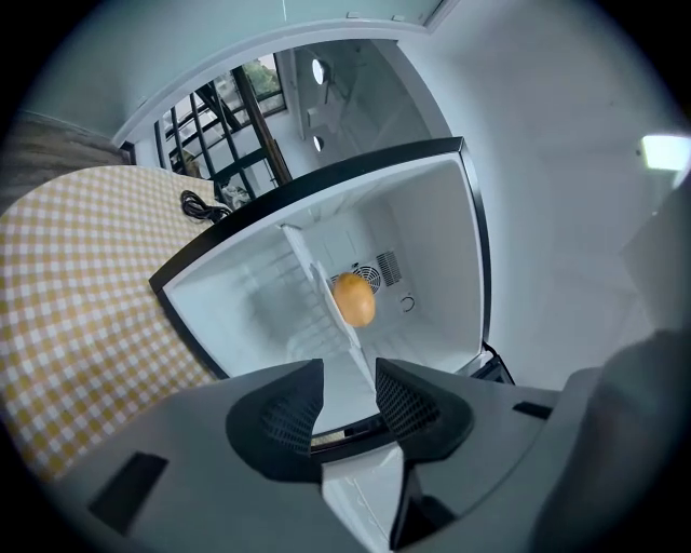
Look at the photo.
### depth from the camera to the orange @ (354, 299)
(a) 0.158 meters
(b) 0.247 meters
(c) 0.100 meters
b

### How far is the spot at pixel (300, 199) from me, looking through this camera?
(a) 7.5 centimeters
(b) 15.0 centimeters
b

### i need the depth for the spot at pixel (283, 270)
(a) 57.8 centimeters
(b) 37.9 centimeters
b

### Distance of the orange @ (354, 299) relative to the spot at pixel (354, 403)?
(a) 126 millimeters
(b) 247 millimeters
b

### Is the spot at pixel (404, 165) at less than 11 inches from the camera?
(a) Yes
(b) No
a

